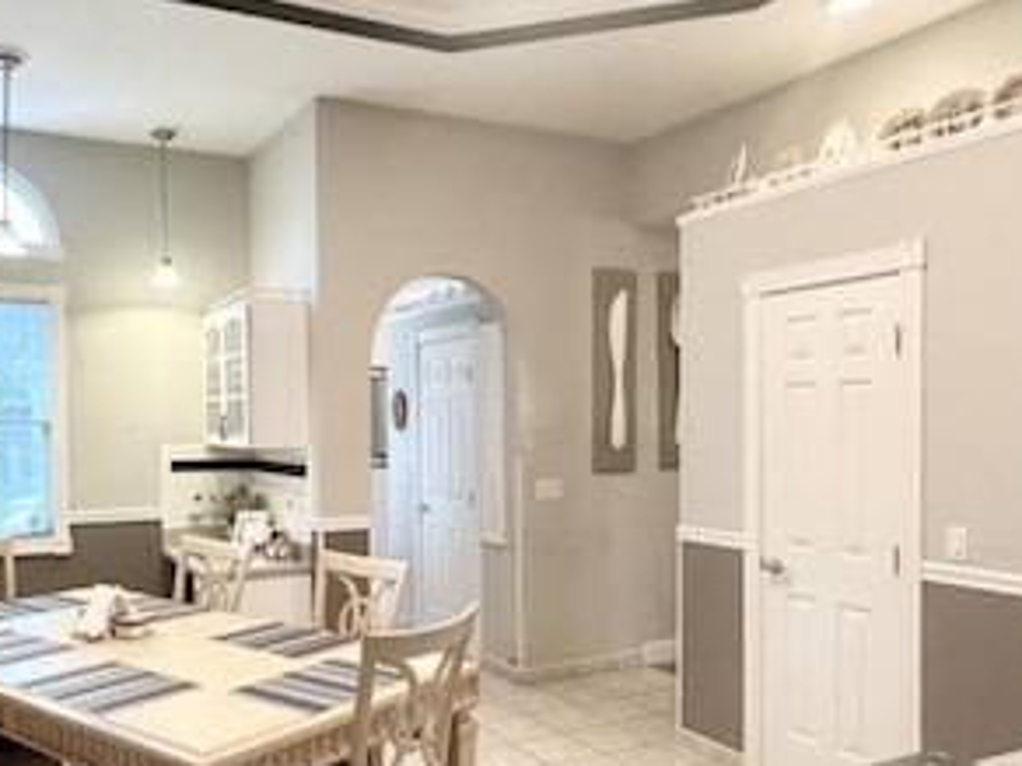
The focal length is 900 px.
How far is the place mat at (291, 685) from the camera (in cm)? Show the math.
Edges: (244, 694), (356, 668)
Real size: about 30.9 cm
Apparent size = sqrt((356 - 244)^2 + (694 - 668)^2) = 115 px
Depth = focal length * real size / apparent size = 900 * 30.9 / 115 = 241.8 cm
